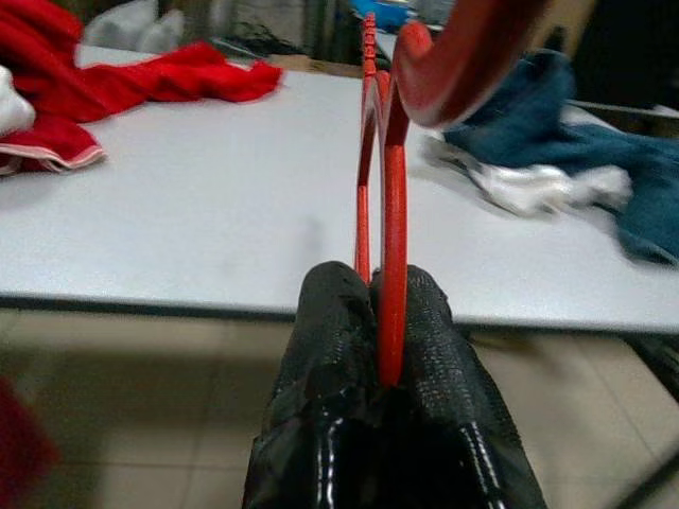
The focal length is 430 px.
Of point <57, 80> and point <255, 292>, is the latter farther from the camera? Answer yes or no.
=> no
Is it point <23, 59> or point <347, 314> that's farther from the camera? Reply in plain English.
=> Point <23, 59>, I'd say.
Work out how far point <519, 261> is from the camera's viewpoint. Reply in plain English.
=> The camera is 38.9 centimeters from point <519, 261>.
